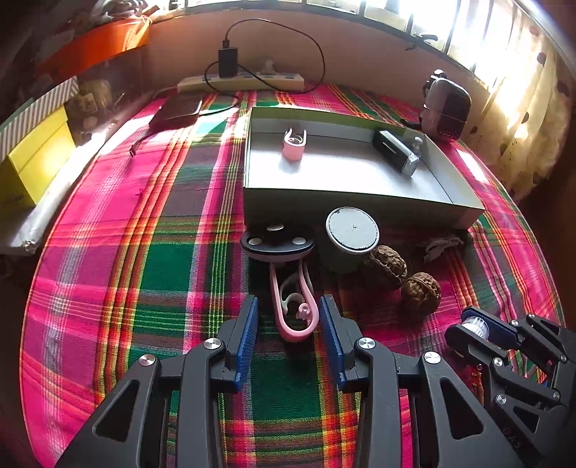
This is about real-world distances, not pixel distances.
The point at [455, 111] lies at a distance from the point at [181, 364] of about 20.0 inches.
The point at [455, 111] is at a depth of 10.7 inches.
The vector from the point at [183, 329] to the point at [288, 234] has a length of 3.4 inches.
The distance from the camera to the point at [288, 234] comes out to 5.4 inches.
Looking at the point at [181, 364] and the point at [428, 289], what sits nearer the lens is the point at [181, 364].
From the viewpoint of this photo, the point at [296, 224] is 5.7 inches away.
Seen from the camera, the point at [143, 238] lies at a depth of 5.7 inches.
